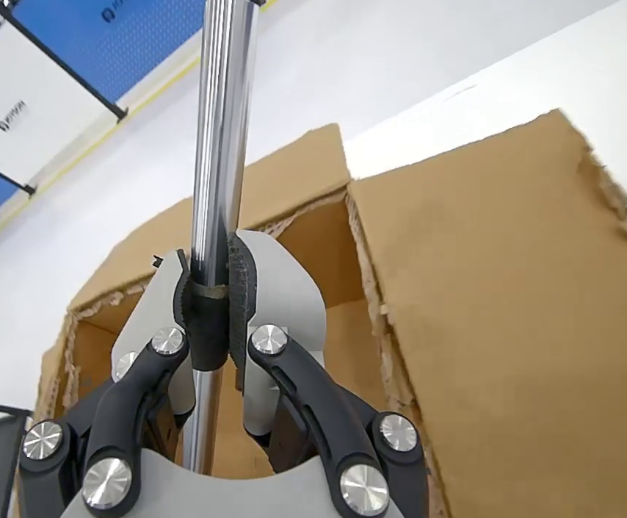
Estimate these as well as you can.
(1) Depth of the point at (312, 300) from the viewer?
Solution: about 3.9 in
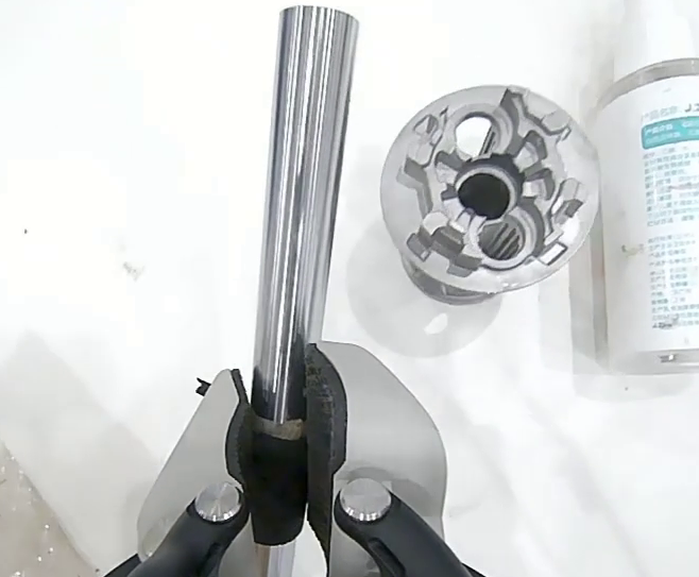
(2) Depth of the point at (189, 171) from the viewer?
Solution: about 8.6 in
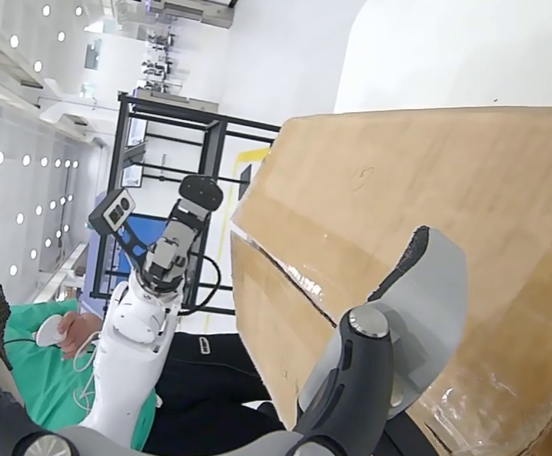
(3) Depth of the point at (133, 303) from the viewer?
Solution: about 20.3 in
